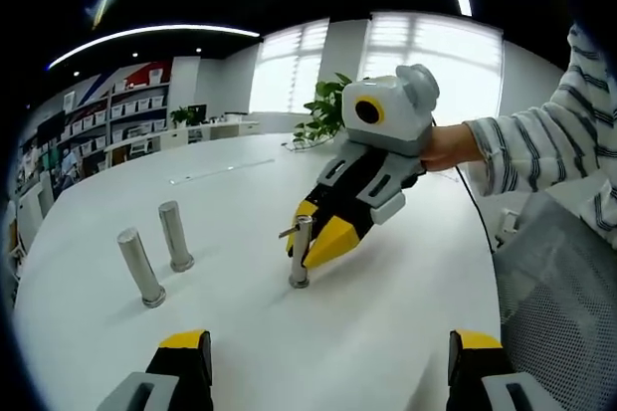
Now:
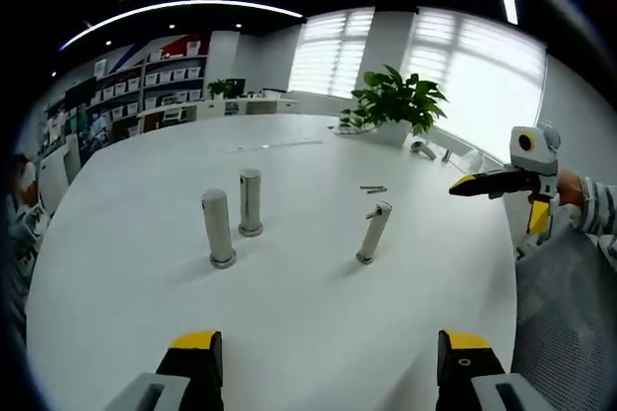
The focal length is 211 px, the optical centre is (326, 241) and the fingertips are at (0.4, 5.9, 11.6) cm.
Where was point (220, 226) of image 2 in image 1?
[142, 268]
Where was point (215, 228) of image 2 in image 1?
[138, 270]
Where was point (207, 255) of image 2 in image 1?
[140, 295]
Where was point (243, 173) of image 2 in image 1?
[161, 207]
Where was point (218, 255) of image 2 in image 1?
[146, 295]
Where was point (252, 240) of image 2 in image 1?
[183, 274]
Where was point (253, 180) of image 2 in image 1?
[169, 213]
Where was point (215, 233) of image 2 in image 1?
[139, 275]
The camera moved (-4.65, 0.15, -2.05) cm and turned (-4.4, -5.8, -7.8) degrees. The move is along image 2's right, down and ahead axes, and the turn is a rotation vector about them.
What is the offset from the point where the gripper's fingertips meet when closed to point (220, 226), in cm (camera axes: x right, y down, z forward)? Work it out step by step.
In image 1: (142, 268)
Lens distortion: too large to triangulate
Depth by eye ~ 14.6 cm
Right of the camera ~ -8.1 cm
Down from the camera ~ -1.2 cm
Offset = (right, down, depth) - fingertips = (-8.1, -1.2, 14.6) - (0.4, 5.9, 11.6) = (-8.5, -7.1, 3.0) cm
Is that point where the fingertips would close? no
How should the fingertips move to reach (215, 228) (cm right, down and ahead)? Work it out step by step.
In image 1: (138, 270)
Lens distortion: too large to triangulate
Depth by eye ~ 14.4 cm
Right of the camera ~ -8.4 cm
Down from the camera ~ -1.0 cm
Offset = (right, down, depth) - fingertips = (-8.4, -1.0, 14.4) - (0.4, 5.9, 11.6) = (-8.8, -6.9, 2.8) cm
Is that point where the fingertips would close? no
